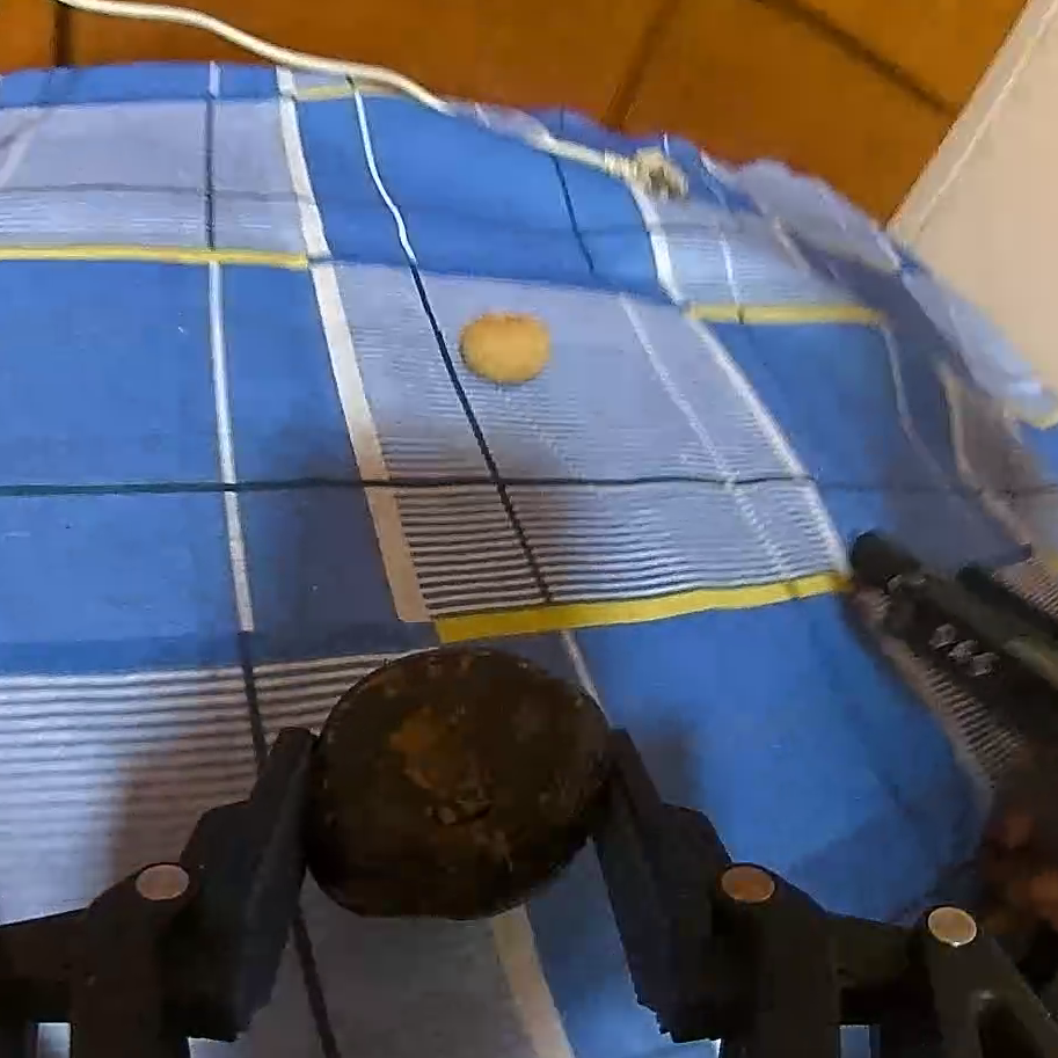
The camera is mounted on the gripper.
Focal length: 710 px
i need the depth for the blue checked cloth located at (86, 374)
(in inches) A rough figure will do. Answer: Around 7 in
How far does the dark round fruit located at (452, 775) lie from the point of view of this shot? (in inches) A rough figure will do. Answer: Around 4 in
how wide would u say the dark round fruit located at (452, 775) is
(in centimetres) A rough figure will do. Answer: Around 4 cm
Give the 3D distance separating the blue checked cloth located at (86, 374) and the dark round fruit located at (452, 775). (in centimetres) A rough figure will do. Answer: Around 16 cm
